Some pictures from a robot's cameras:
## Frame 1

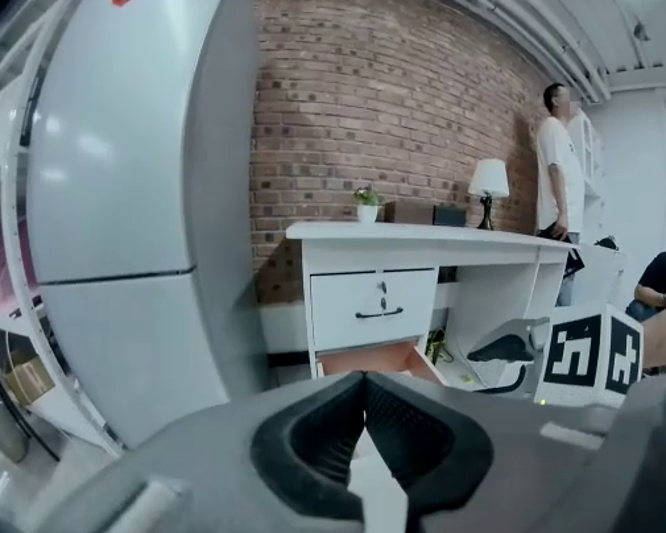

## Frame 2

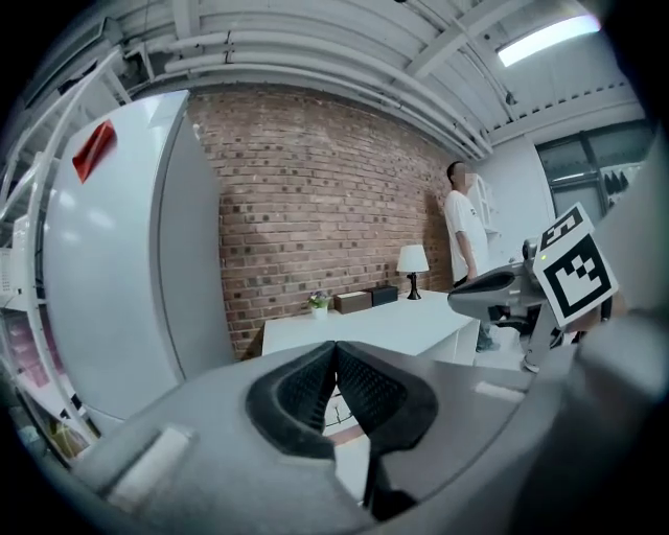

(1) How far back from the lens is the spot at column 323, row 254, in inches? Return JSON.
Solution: {"value_in": 38.3}
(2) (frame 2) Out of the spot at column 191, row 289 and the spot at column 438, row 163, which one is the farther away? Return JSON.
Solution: {"value": "spot at column 438, row 163"}
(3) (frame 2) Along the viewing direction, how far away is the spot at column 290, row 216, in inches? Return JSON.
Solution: {"value_in": 35.3}
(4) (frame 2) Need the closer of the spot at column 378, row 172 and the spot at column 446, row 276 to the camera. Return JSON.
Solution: {"value": "spot at column 378, row 172"}
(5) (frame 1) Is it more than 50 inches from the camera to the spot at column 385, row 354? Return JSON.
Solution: {"value": false}
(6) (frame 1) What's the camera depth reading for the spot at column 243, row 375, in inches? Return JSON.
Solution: {"value_in": 21.0}
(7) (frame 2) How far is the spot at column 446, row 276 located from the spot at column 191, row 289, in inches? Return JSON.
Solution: {"value_in": 78.3}
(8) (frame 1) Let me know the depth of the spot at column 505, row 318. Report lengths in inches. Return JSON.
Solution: {"value_in": 26.7}
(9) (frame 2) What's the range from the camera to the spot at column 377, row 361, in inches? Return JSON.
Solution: {"value_in": 3.0}
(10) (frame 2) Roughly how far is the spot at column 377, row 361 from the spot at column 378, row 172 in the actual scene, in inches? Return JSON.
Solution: {"value_in": 54.6}
